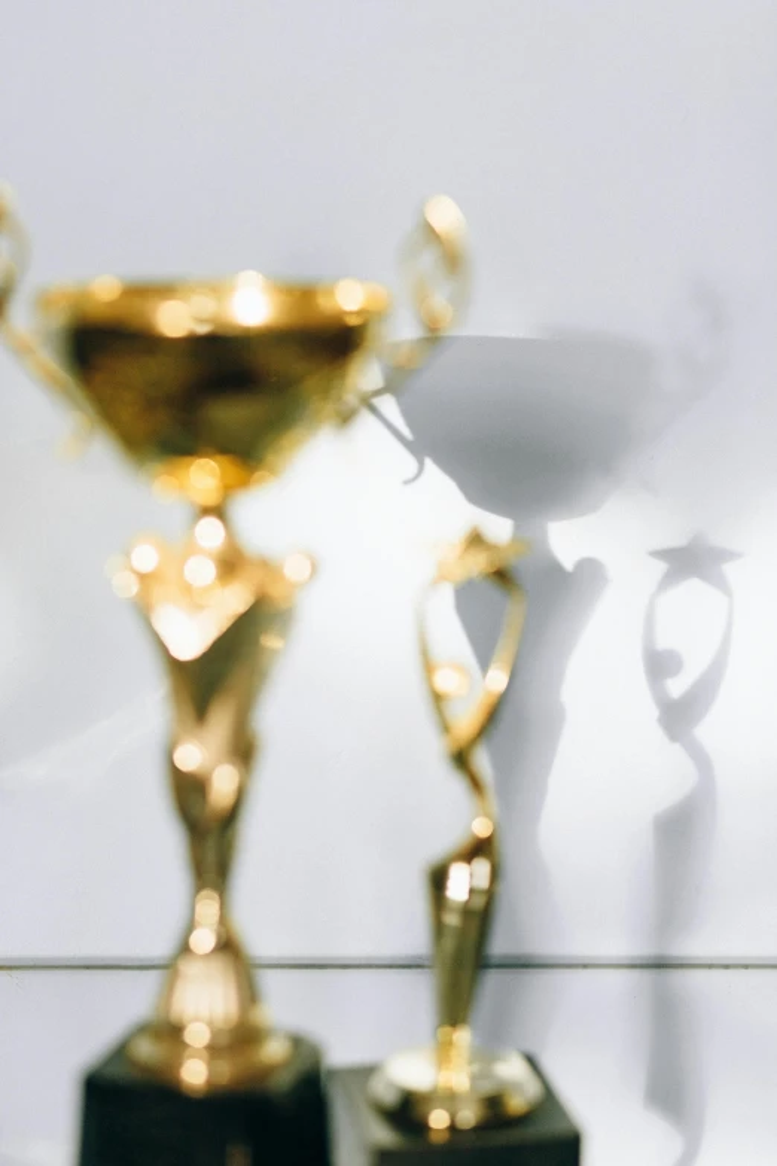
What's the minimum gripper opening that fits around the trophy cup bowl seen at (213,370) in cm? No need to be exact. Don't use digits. nine centimetres
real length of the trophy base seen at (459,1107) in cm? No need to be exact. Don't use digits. five centimetres
